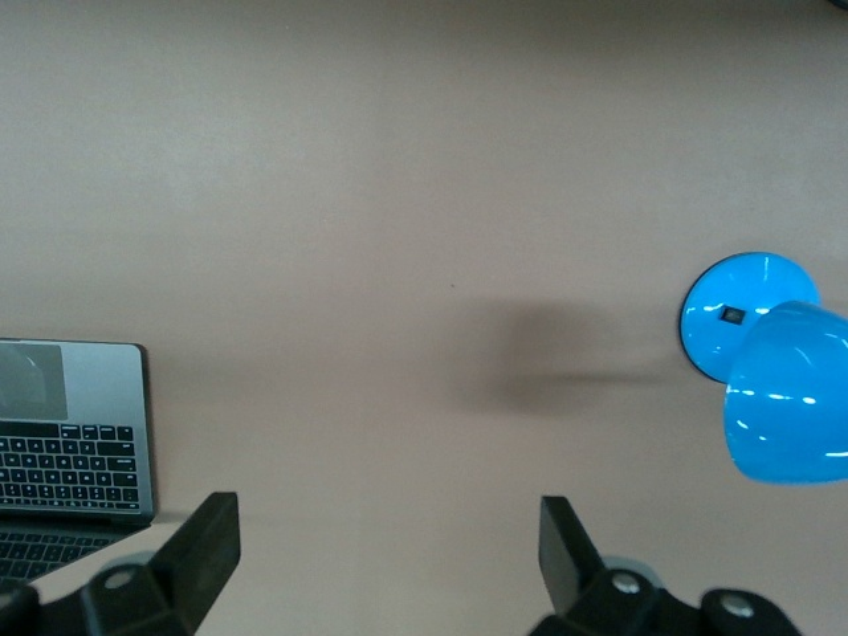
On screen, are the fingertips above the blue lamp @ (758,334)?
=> no
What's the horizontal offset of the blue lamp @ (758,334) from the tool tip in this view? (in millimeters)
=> right by 216 millimeters
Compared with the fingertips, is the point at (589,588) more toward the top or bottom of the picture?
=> bottom
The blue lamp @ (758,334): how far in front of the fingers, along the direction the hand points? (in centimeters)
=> 15.1 centimeters
